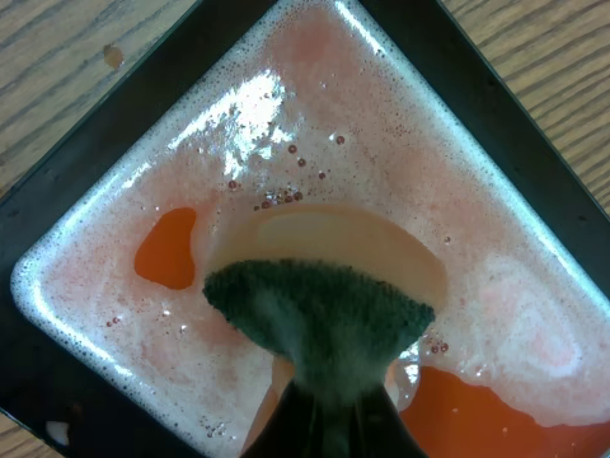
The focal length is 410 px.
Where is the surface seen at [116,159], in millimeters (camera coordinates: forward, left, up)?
(156, 69, 25)

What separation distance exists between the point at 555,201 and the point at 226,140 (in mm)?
129

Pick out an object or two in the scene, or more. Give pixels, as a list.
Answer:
- sponge (311, 312)

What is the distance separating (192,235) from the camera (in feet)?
0.547

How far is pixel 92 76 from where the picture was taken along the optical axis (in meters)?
0.161

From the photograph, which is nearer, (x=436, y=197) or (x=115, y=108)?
(x=115, y=108)

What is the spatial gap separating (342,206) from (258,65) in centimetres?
6.3

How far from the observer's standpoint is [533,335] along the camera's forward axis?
7.09 inches

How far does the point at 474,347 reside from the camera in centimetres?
18.1

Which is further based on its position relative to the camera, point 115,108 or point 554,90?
point 554,90

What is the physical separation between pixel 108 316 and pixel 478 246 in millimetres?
155

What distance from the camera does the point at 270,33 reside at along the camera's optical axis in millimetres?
155

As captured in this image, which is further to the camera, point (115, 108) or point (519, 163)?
point (519, 163)

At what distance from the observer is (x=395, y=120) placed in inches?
6.38

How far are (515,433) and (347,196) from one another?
141mm

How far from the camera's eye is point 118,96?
0.125 meters

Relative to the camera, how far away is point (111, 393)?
169 mm

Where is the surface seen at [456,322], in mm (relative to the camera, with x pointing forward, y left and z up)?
(178, -68, -41)
